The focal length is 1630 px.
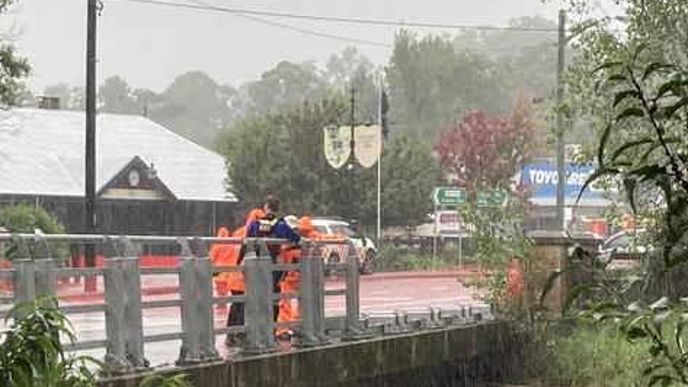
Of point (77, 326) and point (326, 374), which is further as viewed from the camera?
point (326, 374)

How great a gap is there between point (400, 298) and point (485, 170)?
52734 millimetres

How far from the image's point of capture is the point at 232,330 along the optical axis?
13929 mm

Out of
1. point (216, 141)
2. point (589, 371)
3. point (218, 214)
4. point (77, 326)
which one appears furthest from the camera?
point (216, 141)

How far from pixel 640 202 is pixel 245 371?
38.5 feet

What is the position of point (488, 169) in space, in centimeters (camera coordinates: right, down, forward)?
(682, -114, 7729)

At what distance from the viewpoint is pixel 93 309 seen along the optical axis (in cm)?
1151

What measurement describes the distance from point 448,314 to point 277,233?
19.5 ft

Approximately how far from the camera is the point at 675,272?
24528 millimetres

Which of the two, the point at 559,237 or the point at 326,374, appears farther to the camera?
the point at 559,237

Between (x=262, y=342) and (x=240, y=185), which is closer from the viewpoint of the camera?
(x=262, y=342)

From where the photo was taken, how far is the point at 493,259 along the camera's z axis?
73.9 feet

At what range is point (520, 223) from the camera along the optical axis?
2266 centimetres

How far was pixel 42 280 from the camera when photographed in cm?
1102

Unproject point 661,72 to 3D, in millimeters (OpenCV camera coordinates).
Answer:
(738, -283, 3801)

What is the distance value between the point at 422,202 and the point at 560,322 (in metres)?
37.9

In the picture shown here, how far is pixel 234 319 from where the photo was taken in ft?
50.2

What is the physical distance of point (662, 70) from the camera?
3.60 metres

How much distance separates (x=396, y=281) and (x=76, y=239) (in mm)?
14748

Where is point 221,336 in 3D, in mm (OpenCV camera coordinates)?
(-1189, 1395, 15848)

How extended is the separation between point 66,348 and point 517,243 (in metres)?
12.3

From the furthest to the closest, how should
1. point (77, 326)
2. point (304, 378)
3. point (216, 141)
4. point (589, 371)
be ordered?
point (216, 141), point (589, 371), point (304, 378), point (77, 326)

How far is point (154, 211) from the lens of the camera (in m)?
49.5
